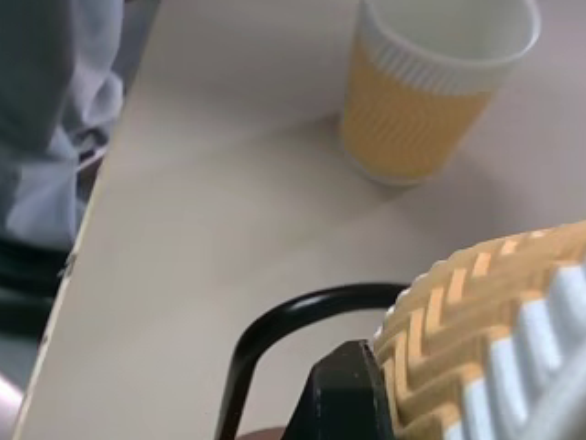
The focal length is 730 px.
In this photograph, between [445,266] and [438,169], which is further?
[438,169]

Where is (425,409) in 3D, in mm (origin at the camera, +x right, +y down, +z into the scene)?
(14, 19, 73)

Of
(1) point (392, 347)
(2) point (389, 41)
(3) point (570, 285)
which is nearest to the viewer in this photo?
(3) point (570, 285)

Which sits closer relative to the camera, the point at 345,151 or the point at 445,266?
the point at 445,266

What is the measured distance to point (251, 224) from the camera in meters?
0.316

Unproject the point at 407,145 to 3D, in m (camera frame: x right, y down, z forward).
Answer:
(0.051, -0.032, 0.320)

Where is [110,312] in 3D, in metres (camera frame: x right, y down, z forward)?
(-0.070, 0.036, 0.281)

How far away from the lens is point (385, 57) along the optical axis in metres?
0.289

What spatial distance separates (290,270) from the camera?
30.8 centimetres

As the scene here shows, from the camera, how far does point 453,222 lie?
340mm

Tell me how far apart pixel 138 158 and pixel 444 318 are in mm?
256

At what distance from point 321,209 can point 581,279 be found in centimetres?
26.2

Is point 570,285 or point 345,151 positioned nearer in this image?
point 570,285

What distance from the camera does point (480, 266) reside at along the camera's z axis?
9.3 centimetres

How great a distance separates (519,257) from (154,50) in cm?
30.4

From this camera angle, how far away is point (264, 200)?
0.325 metres

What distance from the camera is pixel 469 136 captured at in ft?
1.212

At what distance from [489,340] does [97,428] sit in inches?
8.41

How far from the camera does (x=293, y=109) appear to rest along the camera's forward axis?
1.176 ft

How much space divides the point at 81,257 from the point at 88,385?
55mm

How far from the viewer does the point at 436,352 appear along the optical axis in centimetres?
7.9

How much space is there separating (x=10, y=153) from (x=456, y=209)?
591mm

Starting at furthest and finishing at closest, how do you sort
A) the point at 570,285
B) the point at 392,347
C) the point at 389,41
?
the point at 389,41 → the point at 392,347 → the point at 570,285
